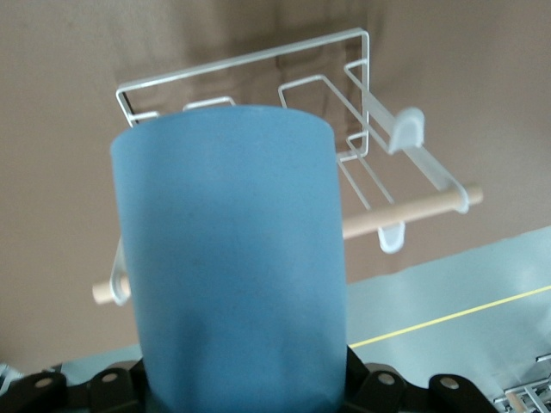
farther target (the surface at [110, 254], the surface at [13, 90]) = surface at [110, 254]
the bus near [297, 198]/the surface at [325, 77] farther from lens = not in the image
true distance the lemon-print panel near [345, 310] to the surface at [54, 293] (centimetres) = no lemon-print panel visible
